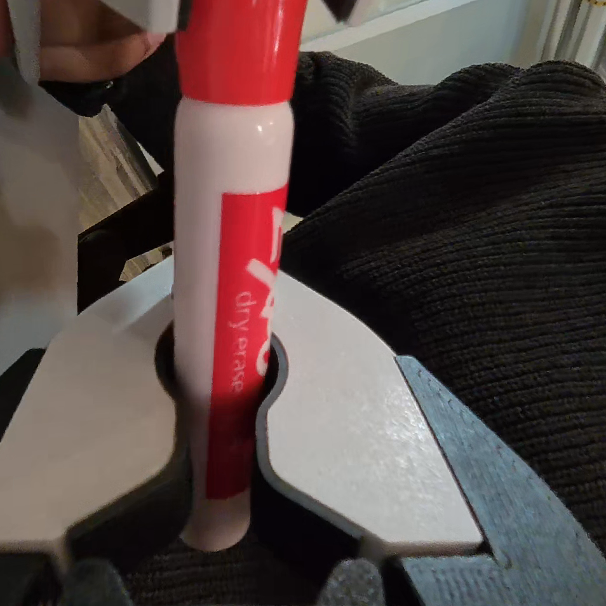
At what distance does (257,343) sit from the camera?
8.5 cm

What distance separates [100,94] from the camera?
19.9 centimetres

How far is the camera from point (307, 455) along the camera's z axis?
0.076m

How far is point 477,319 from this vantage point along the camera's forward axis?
23.4 centimetres

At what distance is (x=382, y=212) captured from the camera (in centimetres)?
27.9

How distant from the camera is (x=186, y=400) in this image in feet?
0.291

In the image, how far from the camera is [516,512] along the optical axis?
0.237ft

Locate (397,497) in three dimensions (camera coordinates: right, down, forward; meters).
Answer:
(0.012, 0.026, 0.072)

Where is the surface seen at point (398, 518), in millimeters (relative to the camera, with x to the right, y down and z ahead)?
(12, 28, 69)

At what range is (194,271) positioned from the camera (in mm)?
76

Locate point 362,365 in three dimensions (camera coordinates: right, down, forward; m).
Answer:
(0.010, 0.011, 0.095)

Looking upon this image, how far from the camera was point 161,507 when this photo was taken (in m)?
0.069
